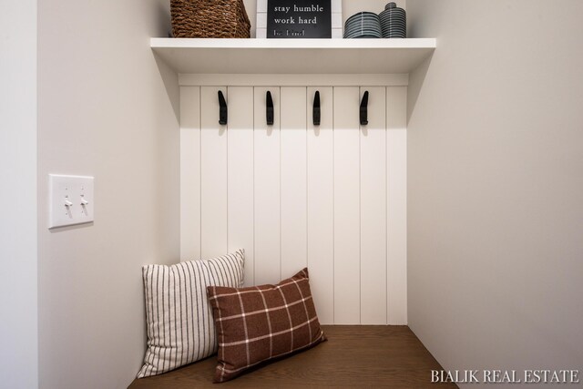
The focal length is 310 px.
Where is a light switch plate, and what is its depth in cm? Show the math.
Location: (70, 200)
Edge pixels: (67, 225), (73, 176)
Size in the image = sqrt((73 - 67)^2 + (225 - 176)^2) = 49 px
Real size ≈ 12.0 cm
Distance = focal length * real size / size in the image = 310 * 12.0 / 49 = 75.9 cm
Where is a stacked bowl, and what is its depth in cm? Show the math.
Location: (363, 25)
Edge pixels: (344, 27), (380, 25)
Size in the image = sqrt((380 - 344)^2 + (27 - 25)^2) = 36 px
Real size ≈ 13.2 cm
Distance = focal length * real size / size in the image = 310 * 13.2 / 36 = 113.7 cm
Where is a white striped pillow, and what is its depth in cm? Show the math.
Location: (184, 310)
Edge pixels: (148, 376), (213, 258)
Size in the image = sqrt((213 - 148)^2 + (376 - 258)^2) = 135 px
Real size ≈ 47.0 cm
Distance = focal length * real size / size in the image = 310 * 47.0 / 135 = 107.9 cm
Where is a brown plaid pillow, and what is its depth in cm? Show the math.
Location: (262, 322)
Edge pixels: (219, 342), (312, 301)
Size in the image = sqrt((312 - 219)^2 + (342 - 301)^2) = 102 px
Real size ≈ 36.4 cm
Distance = focal length * real size / size in the image = 310 * 36.4 / 102 = 110.6 cm
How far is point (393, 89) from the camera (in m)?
1.375
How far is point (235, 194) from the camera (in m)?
1.377
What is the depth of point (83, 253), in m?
0.810
